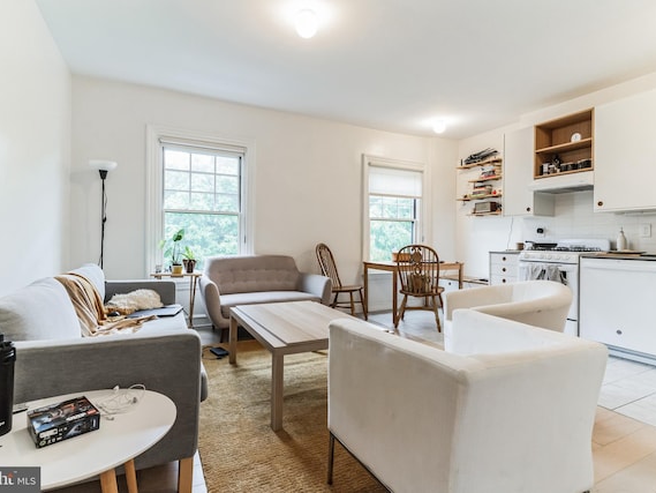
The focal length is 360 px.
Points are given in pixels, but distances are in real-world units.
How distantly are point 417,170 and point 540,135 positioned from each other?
1.71m

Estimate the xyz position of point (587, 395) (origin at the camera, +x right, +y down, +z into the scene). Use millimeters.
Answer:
(773, 443, 1057)

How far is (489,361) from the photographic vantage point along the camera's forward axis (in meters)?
0.90

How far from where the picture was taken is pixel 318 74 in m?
3.41

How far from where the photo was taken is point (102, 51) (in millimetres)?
3053

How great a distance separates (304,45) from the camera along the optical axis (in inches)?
114

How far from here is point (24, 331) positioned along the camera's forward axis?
1325 mm

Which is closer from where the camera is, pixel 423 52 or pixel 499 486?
pixel 499 486

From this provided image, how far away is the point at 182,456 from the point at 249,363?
1.56 metres

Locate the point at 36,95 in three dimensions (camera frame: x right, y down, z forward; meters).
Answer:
(-2.00, -1.03, 2.45)

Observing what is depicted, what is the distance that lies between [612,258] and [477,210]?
2060mm

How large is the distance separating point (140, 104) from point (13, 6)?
1706mm

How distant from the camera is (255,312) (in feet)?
8.92

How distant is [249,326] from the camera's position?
7.76 feet

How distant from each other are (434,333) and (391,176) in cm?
240

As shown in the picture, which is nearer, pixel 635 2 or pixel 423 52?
pixel 635 2

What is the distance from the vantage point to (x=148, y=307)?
285 cm

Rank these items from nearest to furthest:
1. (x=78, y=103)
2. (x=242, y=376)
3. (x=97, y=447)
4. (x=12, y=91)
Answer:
1. (x=97, y=447)
2. (x=12, y=91)
3. (x=242, y=376)
4. (x=78, y=103)

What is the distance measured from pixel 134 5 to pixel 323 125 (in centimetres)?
261

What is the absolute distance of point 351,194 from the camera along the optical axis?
16.1 feet

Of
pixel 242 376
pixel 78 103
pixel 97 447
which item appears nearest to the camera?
pixel 97 447

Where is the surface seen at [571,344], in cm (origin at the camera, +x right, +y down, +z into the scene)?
(71, 29, 104)

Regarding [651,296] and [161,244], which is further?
[161,244]
